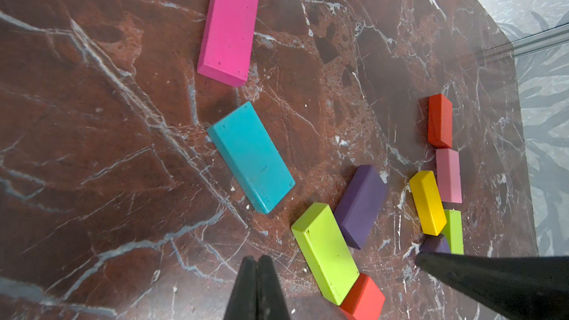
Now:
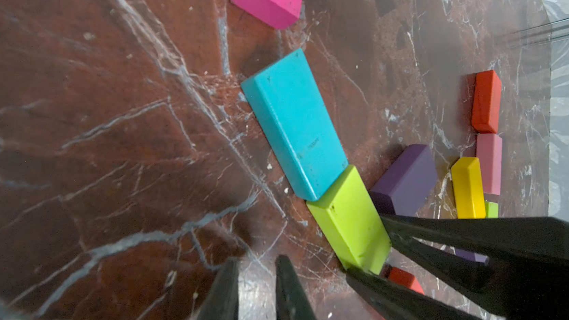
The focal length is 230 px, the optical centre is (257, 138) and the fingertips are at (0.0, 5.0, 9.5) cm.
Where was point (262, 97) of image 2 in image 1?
[220, 140]
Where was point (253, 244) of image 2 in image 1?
[221, 250]
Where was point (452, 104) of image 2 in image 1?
[405, 125]
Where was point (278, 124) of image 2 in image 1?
[233, 158]
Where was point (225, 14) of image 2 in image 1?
[193, 81]
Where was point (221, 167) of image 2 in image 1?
[193, 191]
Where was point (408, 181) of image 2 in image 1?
[363, 196]
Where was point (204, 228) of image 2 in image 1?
[181, 237]
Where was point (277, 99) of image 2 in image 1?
[231, 140]
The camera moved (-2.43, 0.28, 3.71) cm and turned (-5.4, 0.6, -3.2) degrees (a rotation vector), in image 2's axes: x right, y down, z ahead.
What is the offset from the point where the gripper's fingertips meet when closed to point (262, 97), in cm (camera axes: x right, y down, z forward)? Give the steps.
Match in image 1: (220, 140)
Lens distortion: small
With the camera's turn undone = (220, 140) rotated by (5.4, -0.6, 3.2) degrees = (218, 116)
Disparity in x = 218 - 262 = -44 px
Pixels from centre = 218 - 257 = -39 px
Depth = (focal length * move right - pixels from centre * move ahead) / disparity = (230 * (-2.43) - (-39) * 3.71) / (-44) = (-558.9 - (-144.69)) / (-44) = -414.21 / (-44) = 9.4 cm
Right of the camera = (x - centre x) * depth / focal length = (262 - 257) * 9.4 / 230 = 0.2 cm
Down from the camera = (y - centre y) * depth / focal length = (97 - 138) * 9.4 / 230 = -1.7 cm
From the fingertips = (right, down, depth) - fingertips = (0.2, -1.7, 9.4) - (0.0, 5.0, 9.5) = (0.2, -6.7, -0.1) cm
Would the fingertips close on that exact spot? no
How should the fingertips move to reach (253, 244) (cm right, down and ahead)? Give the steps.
Match in image 1: (221, 250)
Lens distortion: small
With the camera's turn undone = (221, 250) rotated by (5.4, -0.6, 3.2) degrees = (215, 222)
Disparity in x = 215 - 253 = -38 px
Pixels from centre = 215 - 257 = -42 px
Depth = (focal length * move right - pixels from centre * move ahead) / disparity = (230 * (-2.43) - (-42) * 3.71) / (-38) = (-558.9 - (-155.82)) / (-38) = -403.08 / (-38) = 10.6 cm
Right of the camera: about -0.2 cm
Down from the camera: about 4.6 cm
From the fingertips = (right, down, depth) - fingertips = (-0.2, 4.6, 10.6) - (0.0, 5.0, 9.5) = (-0.2, -0.4, 1.1) cm
Would the fingertips close on that exact spot? maybe
